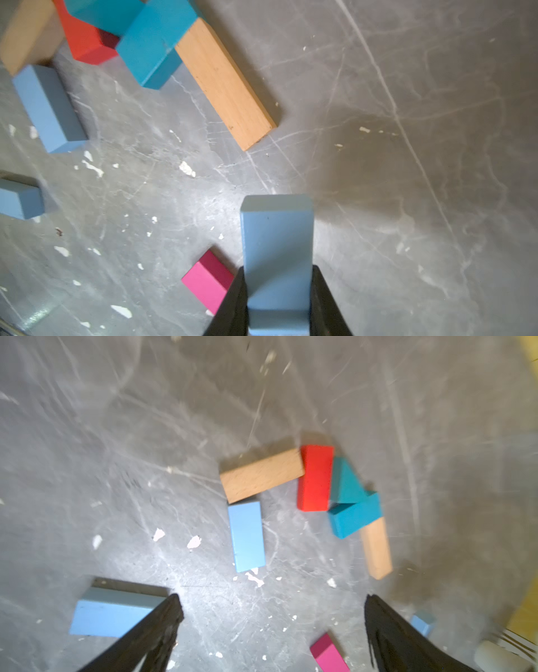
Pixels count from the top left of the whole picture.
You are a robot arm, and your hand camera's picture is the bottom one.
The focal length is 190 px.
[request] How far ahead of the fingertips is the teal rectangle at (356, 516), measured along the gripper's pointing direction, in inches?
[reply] That'd be 4.5 in.
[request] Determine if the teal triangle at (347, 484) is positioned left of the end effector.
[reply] No
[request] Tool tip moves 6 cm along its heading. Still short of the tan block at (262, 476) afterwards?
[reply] Yes
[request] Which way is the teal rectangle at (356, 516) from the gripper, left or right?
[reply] Going by the photo, right.
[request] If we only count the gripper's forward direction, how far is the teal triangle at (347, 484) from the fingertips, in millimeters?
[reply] Still 103 mm.
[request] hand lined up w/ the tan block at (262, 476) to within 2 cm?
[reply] No
